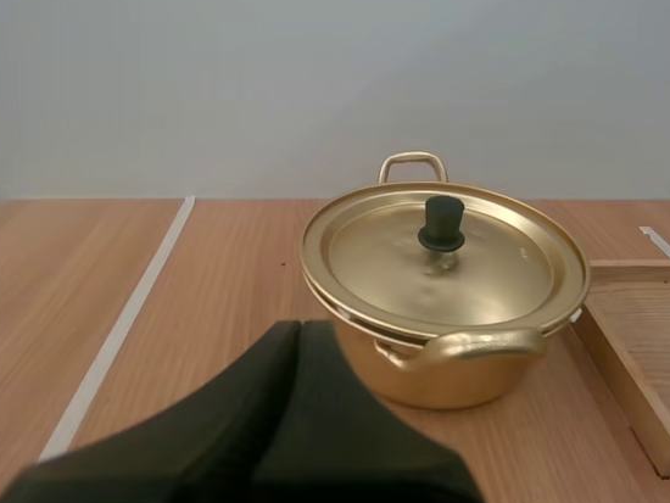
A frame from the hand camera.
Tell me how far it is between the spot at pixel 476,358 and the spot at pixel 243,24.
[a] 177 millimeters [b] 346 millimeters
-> [b]
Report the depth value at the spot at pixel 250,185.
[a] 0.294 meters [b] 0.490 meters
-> [b]
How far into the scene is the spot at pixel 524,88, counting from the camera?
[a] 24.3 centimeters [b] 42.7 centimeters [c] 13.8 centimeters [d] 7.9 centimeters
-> [b]
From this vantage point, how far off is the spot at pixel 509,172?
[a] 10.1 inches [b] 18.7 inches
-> [b]
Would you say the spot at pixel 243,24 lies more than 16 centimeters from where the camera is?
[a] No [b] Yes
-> [b]
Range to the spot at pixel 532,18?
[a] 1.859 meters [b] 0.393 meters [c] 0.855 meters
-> [b]
